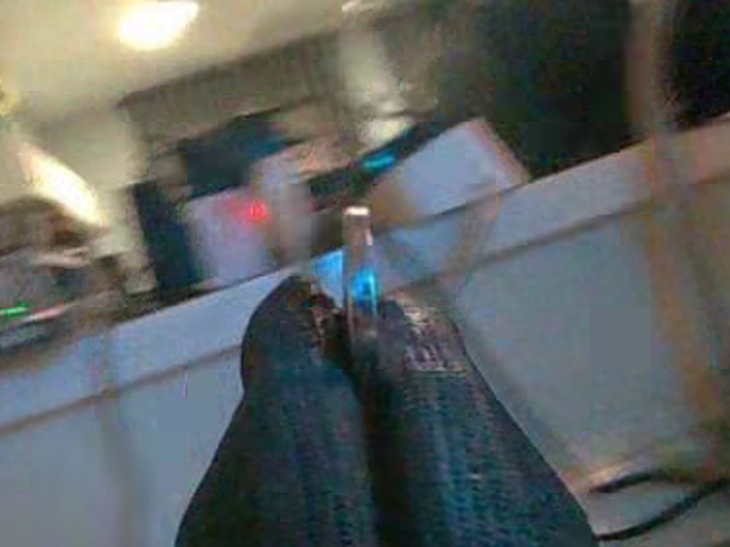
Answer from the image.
From the viewpoint of this photo, the spot at (236, 142) is 21.1 inches away.
In camera coordinates, the spot at (421, 147) has a depth of 19.0 inches.
From where the picture was taken, the spot at (651, 55) is about 17.9 inches away.
The depth at the spot at (49, 403) is 18.0 inches.
From the lens, the spot at (533, 360) is about 20.5 inches away.
The distance from the camera to the spot at (55, 476) is 18.2 inches.
